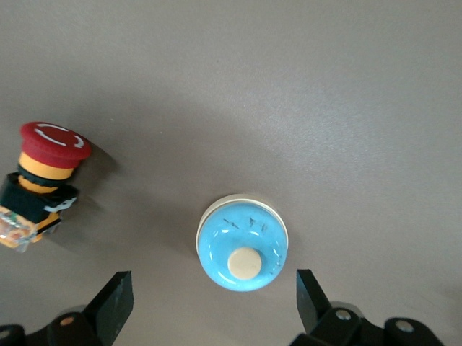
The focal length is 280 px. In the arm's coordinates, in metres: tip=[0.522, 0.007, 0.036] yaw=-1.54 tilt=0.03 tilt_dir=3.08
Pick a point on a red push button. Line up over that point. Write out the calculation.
Red push button: pixel (52, 144)
Spot straight below the gripper: (214, 269)
Gap right in the image ≈ -0.092 m
Gap up in the image ≈ 0.078 m
Image right, in the arm's axes = (cos(yaw), sin(yaw)) = (cos(-1.54), sin(-1.54)) = (0.031, -1.000)
Image up, in the arm's axes = (-sin(yaw), cos(yaw)) = (1.000, 0.031)
Move = gap right · image right + gap up · image up = -0.092 · (0.031, -1.000) + 0.078 · (1.000, 0.031) = (0.075, 0.094) m
Target = tip + move = (0.522, 0.007) + (0.075, 0.094) = (0.597, 0.101) m
Distance to move = √(0.075² + 0.094²) = 0.120 m
Already lined up (within 0.02 m)? 0.120 ≥ 0.02, so no
